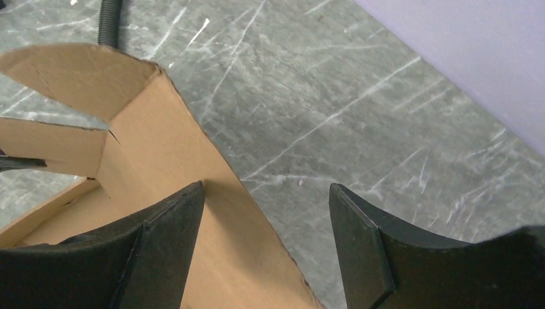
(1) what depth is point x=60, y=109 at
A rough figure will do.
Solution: 41 centimeters
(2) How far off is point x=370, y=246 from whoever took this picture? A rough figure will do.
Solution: 8 centimeters
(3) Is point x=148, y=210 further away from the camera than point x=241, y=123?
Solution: no
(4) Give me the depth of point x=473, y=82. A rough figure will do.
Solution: 39 centimeters
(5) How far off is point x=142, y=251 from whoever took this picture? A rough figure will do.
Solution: 8 centimeters
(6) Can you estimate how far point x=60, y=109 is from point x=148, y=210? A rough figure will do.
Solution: 43 centimeters
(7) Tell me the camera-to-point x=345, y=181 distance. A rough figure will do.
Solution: 40 centimeters
